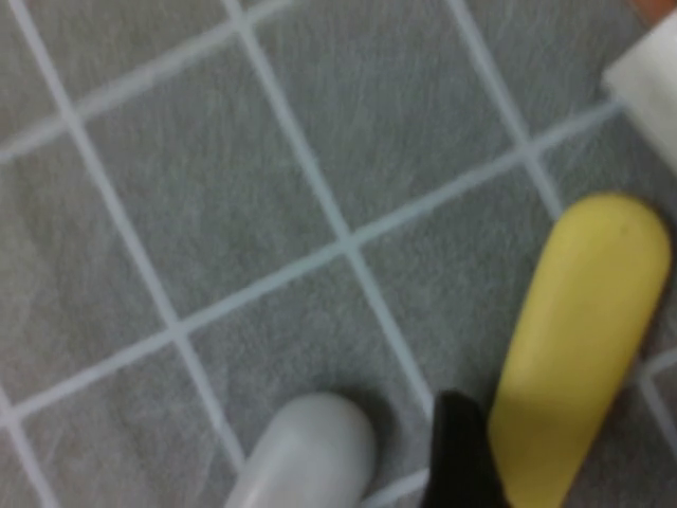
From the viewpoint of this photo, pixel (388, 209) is 128 millimeters away.
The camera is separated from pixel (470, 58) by 127 millimeters.
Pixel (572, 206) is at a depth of 120 millimeters.
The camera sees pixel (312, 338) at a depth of 126 millimeters.
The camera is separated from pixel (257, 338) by 127 millimeters.
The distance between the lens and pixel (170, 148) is 131 millimeters.
